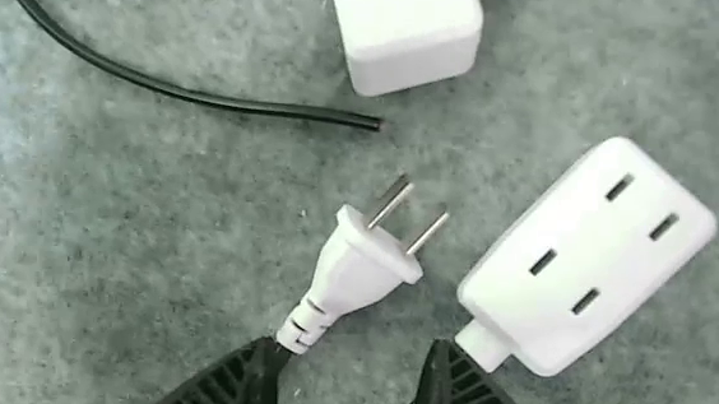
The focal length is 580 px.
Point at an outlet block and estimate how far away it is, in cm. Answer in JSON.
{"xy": [585, 260], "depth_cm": 13.3}
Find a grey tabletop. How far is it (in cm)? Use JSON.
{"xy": [94, 203], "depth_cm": 18.7}
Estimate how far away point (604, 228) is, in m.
0.133
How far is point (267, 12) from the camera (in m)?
0.179
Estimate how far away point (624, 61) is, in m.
0.161
